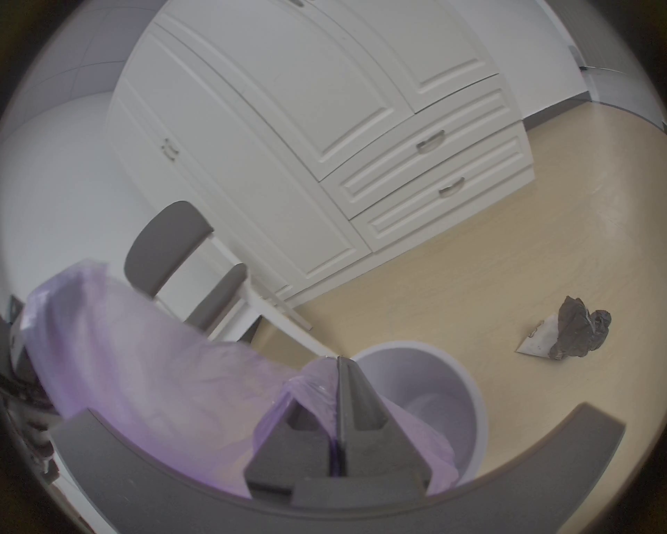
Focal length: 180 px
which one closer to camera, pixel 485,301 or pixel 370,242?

Pixel 485,301

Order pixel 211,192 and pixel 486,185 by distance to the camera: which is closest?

Pixel 486,185

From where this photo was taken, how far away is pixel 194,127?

49.1 centimetres

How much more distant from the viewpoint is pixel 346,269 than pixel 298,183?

23.3 centimetres

